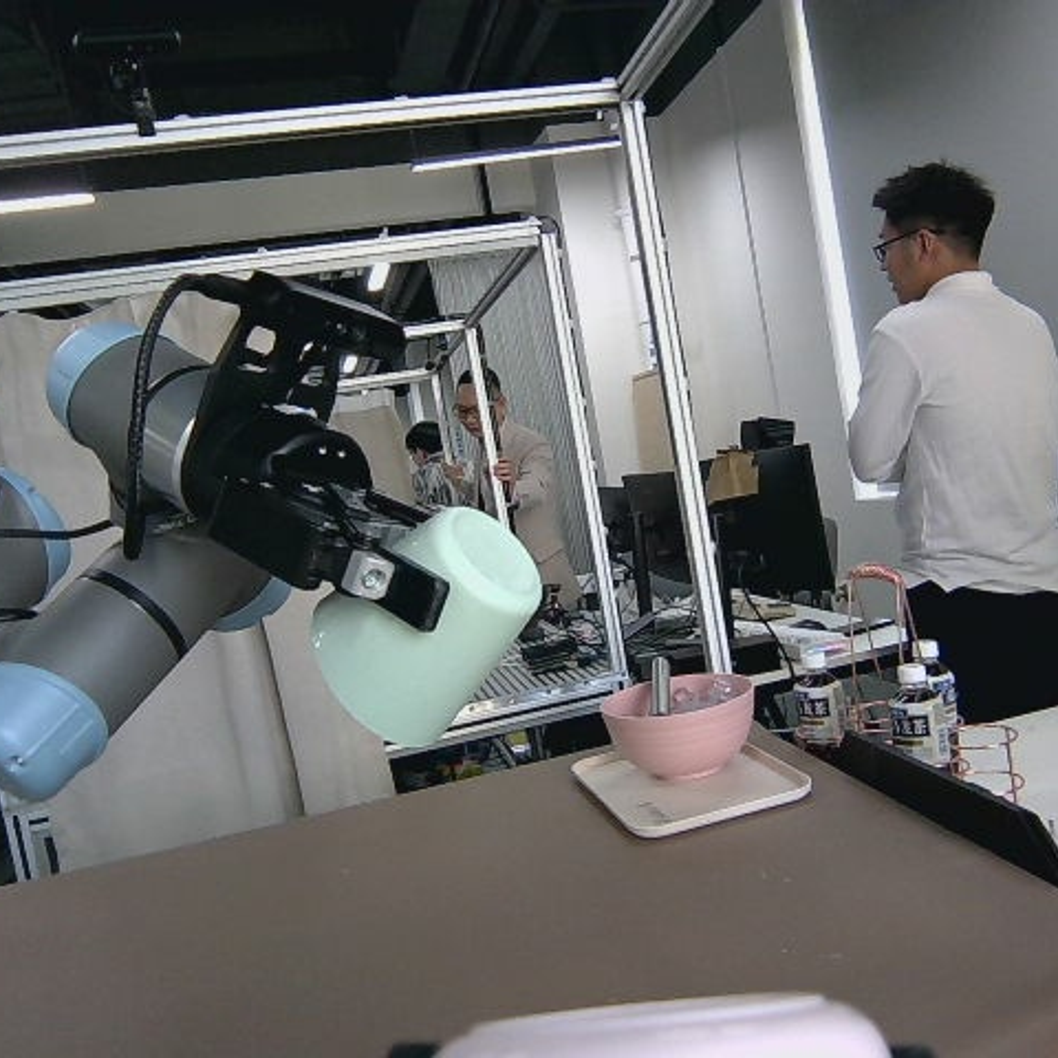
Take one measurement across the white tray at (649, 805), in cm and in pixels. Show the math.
True span ≈ 26.3 cm
Opposite edges: (595, 796), (808, 786)
Apparent span = √((808 − 595)² + (796 − 786)²) = 213 px
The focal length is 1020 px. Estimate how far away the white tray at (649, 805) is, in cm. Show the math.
Distance from the camera = focal length × true span ÷ apparent span = 1020 × 26.3 ÷ 213 = 125.9 cm
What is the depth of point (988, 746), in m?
1.292
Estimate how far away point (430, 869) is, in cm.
111.8
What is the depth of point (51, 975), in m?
1.004
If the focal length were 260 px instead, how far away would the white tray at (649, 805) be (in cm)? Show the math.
Distance from the camera = focal length × true span ÷ apparent span = 260 × 26.3 ÷ 213 = 32.1 cm
